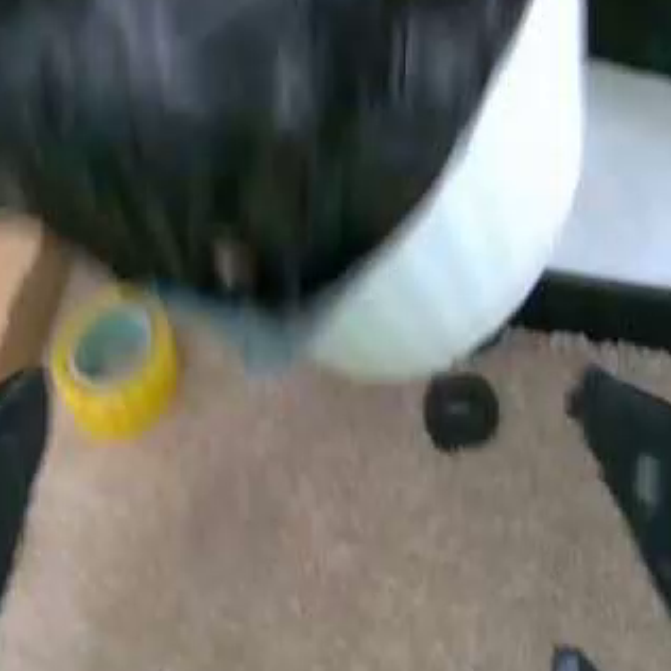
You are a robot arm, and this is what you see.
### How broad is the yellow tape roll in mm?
In reality, the yellow tape roll is 123 millimeters wide.

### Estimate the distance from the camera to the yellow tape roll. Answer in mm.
Looking through the camera, the yellow tape roll is about 732 millimeters away.

